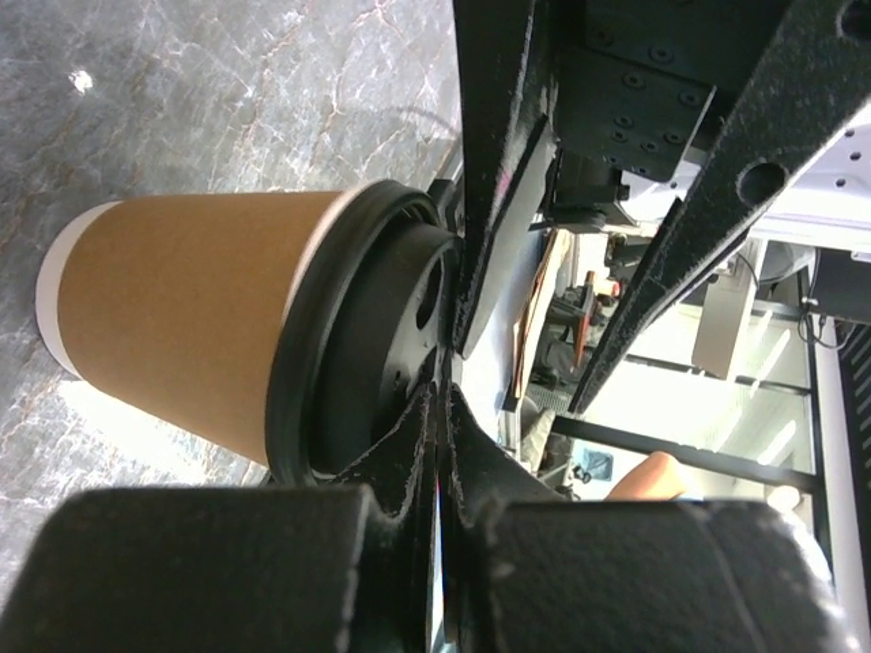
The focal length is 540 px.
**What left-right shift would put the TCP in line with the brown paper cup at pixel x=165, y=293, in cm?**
Looks like 6.2 centimeters left.

